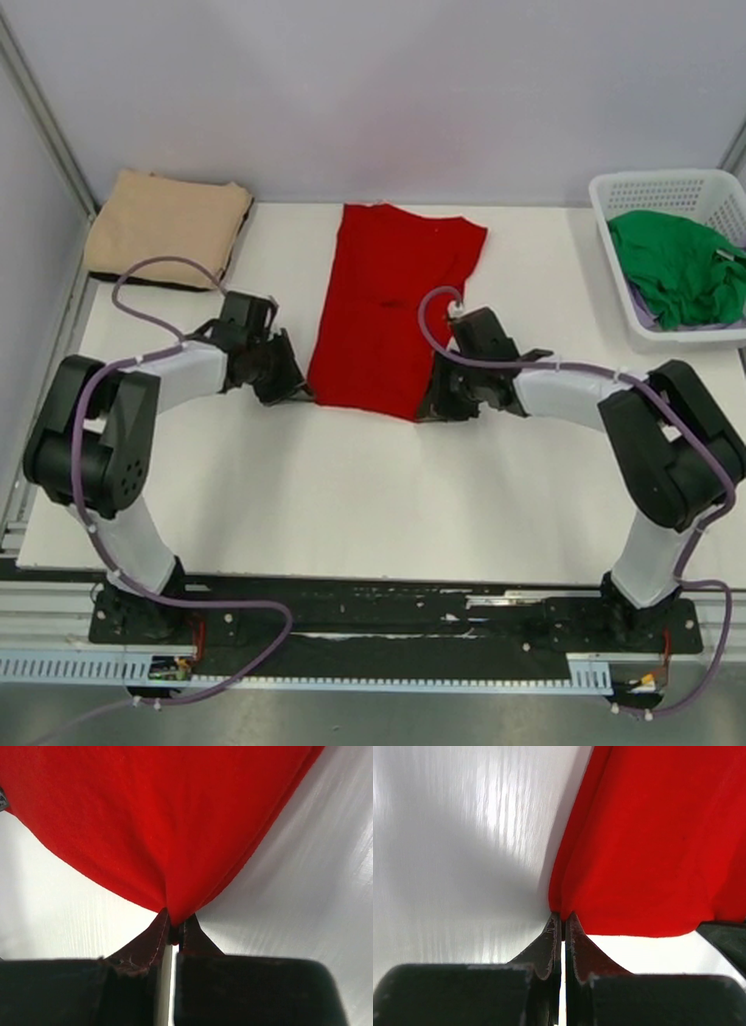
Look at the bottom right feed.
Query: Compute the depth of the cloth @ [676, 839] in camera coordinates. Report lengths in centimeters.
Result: 16.8 cm
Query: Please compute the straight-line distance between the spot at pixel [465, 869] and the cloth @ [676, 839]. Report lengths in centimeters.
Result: 13.5 cm
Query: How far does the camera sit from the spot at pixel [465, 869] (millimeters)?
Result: 112 mm
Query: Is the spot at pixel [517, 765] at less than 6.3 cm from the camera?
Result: no
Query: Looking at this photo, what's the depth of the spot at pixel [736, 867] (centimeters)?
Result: 21.8 cm
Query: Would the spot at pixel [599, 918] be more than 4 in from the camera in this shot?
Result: yes
